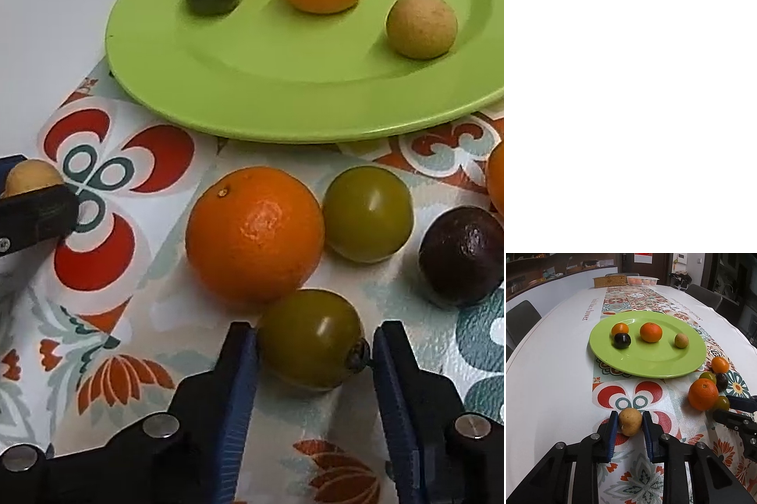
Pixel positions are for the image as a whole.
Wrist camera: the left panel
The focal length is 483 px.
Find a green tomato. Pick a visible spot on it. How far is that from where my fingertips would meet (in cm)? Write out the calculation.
Where the fingertips would meet: pixel (320, 338), depth ≈ 12.9 cm
Green tomato: pixel (312, 347), depth ≈ 11.0 cm
Forward = object depth - fingertip depth = 11.0 - 12.9 = -1.9 cm
Right of the fingertips ≈ -0.2 cm
Down from the fingertips ≈ -0.3 cm
Distance = √(forward² + right² + down²) = √((-1.9)² + (-0.2)² + (-0.3)²) = 1.9 cm
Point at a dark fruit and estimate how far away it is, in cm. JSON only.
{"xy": [465, 256], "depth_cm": 12.3}
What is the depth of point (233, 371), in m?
0.095
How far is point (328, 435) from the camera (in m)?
0.119
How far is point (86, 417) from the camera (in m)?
0.126
